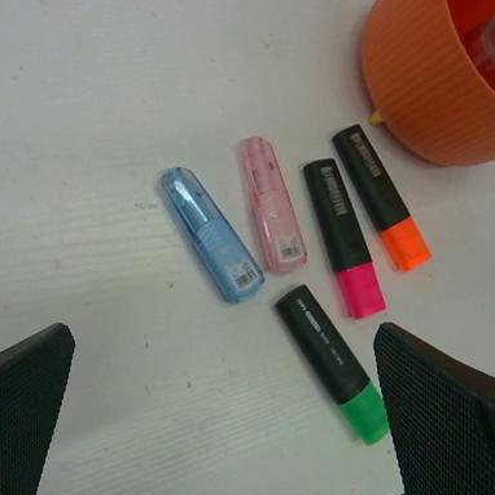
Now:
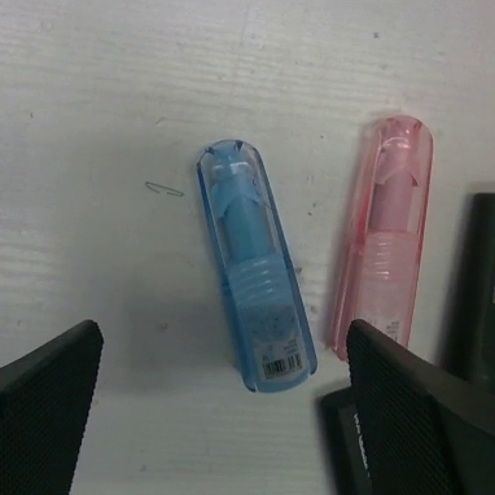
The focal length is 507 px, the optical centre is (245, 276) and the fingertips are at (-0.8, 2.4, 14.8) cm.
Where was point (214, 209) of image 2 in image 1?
[178, 203]
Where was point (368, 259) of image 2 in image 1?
[265, 209]
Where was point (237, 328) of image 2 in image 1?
[213, 264]
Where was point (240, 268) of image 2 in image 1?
[202, 230]
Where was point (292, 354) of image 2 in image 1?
[248, 270]
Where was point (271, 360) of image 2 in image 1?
[238, 276]
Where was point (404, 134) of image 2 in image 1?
[256, 144]
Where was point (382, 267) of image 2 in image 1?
[274, 211]
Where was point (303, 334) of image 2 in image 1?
[249, 257]
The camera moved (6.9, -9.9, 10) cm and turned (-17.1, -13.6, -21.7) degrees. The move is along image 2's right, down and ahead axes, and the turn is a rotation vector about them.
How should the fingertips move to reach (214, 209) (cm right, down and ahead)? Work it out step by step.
Match in image 1: (178, 203)
Lens distortion: small
Corrected for the turn = (178, 203) rotated by (17.1, 13.6, 21.7) degrees = (362, 40)
Parallax in y = 40 - 209 = -169 px
Pixels from centre = 40 - 276 = -236 px
Depth = (focal length * move down - pixels from centre * move ahead) / parallax = (507 * (-9.9) - (-236) * 10) / (-169) = (-5019.3 - (-2360)) / (-169) = -2659.3 / (-169) = 15.7 cm
Right of the camera = (x - centre x) * depth / focal length = (214 - 245) * 15.7 / 507 = -1.0 cm
Down from the camera = (y - centre y) * depth / focal length = (209 - 276) * 15.7 / 507 = -2.1 cm
From the fingertips = (right, down, depth) - fingertips = (-1.0, -2.1, 15.7) - (-0.8, 2.4, 14.8) = (-0.2, -4.5, 0.9) cm
Between the fingers? no
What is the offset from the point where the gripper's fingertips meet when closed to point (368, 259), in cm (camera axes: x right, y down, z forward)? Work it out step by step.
Match in image 1: (265, 209)
Lens distortion: small
Corrected for the turn = (265, 209) rotated by (17.1, 13.6, 21.7) degrees = (453, 79)
Parallax in y = 79 - 259 = -180 px
Pixels from centre = 79 - 276 = -197 px
Depth = (focal length * move down - pixels from centre * move ahead) / parallax = (507 * (-9.9) - (-197) * 10) / (-180) = (-5019.3 - (-1970)) / (-180) = -3049.3 / (-180) = 16.9 cm
Right of the camera = (x - centre x) * depth / focal length = (368 - 245) * 16.9 / 507 = 4.1 cm
Down from the camera = (y - centre y) * depth / focal length = (259 - 276) * 16.9 / 507 = -0.6 cm
From the fingertips = (right, down, depth) - fingertips = (4.1, -0.6, 16.9) - (-0.8, 2.4, 14.8) = (4.9, -3.0, 2.1) cm
Between the fingers? no
